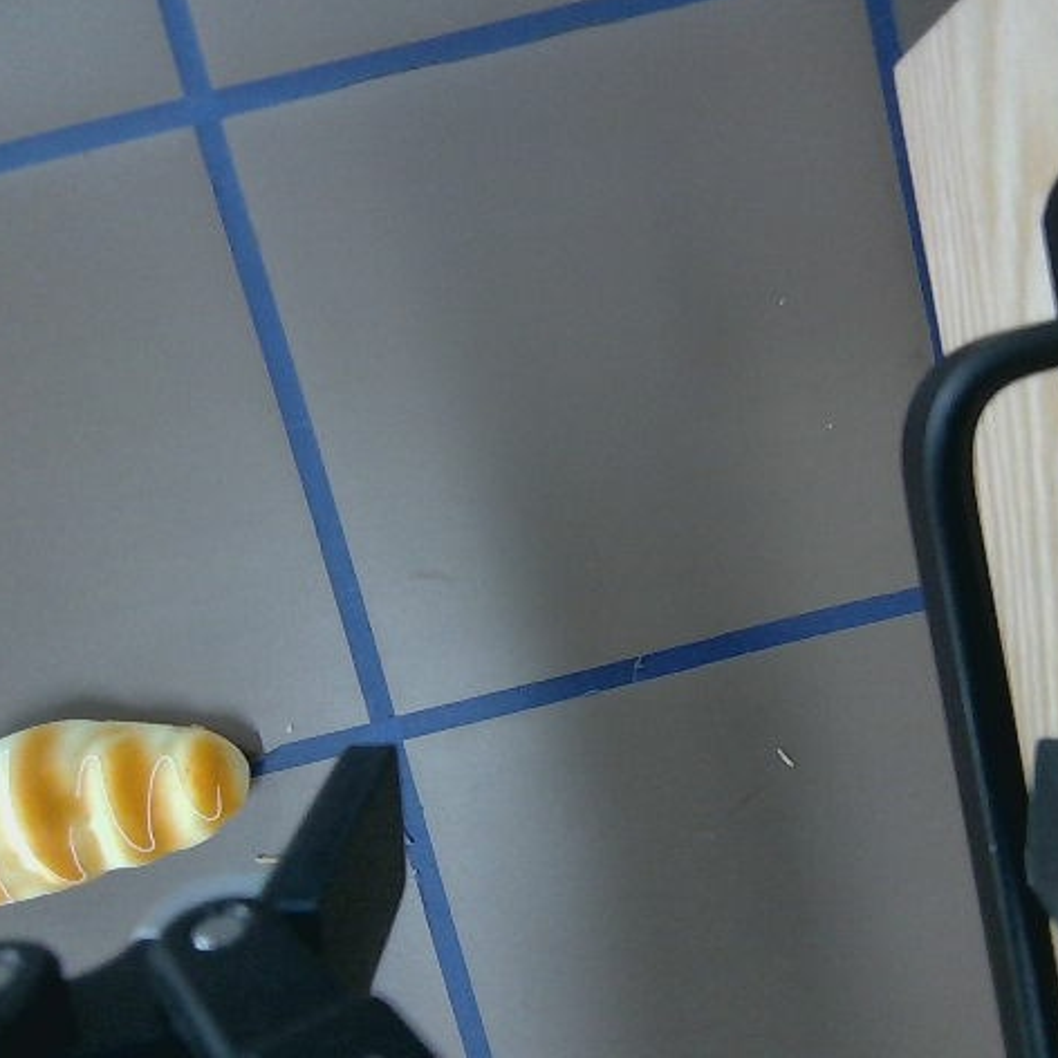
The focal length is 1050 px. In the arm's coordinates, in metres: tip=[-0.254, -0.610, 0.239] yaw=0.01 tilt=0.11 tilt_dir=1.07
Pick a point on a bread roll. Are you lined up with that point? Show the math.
Bread roll: pixel (61, 810)
Spot straight below the gripper: (651, 556)
Error right in the picture ≈ -0.204 m
Error up in the picture ≈ -0.079 m
Picture right, in the arm's axes = (cos(yaw), sin(yaw)) = (cos(0.01), sin(0.01)) = (1.000, 0.010)
Picture up, in the arm's axes = (-sin(yaw), cos(yaw)) = (-0.010, 1.000)
Move = error right × picture right + error up × picture up = -0.204 × (1.000, 0.010) + (-0.079) × (-0.010, 1.000) = (-0.203, -0.081) m
Goal = tip + move = (-0.254, -0.610) + (-0.203, -0.081) = (-0.457, -0.691) m
Distance to move = √((-0.203)² + (-0.081)²) = 0.219 m
Lined up (within 0.02 m)? 0.219 ≥ 0.02, so no
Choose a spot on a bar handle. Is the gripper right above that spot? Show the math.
Bar handle: pixel (958, 657)
Spot straight below the gripper: (651, 556)
Error right in the picture ≈ 0.037 m
Error up in the picture ≈ 0.017 m, ignoring height (the point only appears below the landing spot because of the viewpoint)
Picture right, in the arm's axes = (cos(yaw), sin(yaw)) = (cos(0.01), sin(0.01)) = (1.000, 0.010)
Picture up, in the arm's axes = (-sin(yaw), cos(yaw)) = (-0.010, 1.000)
Move = error right × picture right + error up × picture up = 0.037 × (1.000, 0.010) + 0.017 × (-0.010, 1.000) = (0.037, 0.017) m
Goal = tip + move = (-0.254, -0.610) + (0.037, 0.017) = (-0.217, -0.593) m
Distance to move = √(0.037² + 0.017²) = 0.041 m
Lined up (within 0.02 m)? 0.041 ≥ 0.02, so no
